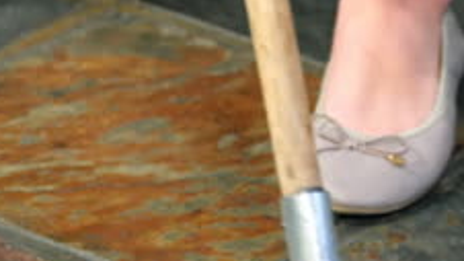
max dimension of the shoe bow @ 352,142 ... 5 centimetres
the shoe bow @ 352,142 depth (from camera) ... 142 centimetres
